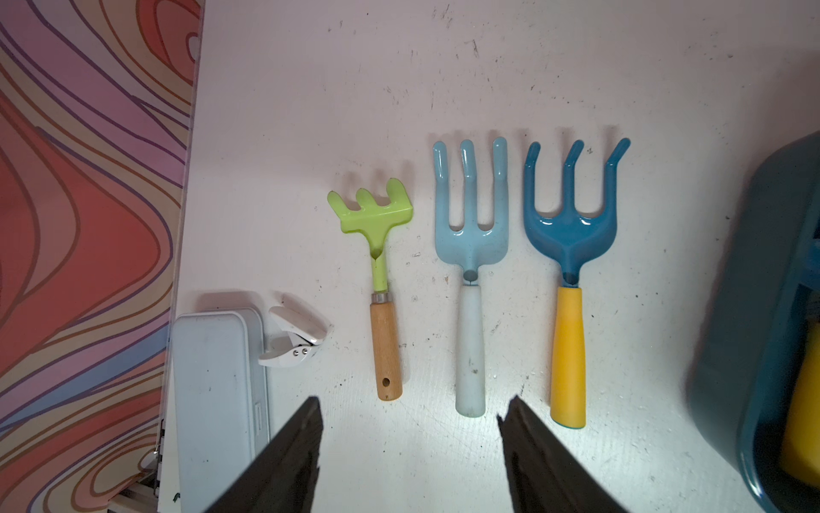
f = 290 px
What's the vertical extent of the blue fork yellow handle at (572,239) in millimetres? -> 21 mm
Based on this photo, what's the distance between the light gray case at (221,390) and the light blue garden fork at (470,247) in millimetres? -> 269 mm
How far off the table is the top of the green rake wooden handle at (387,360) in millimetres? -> 25 mm
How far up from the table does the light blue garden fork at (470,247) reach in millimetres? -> 24 mm
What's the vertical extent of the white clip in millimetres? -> 26 mm
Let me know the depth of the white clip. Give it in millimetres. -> 268 mm
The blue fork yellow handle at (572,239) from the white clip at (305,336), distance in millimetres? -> 248 mm
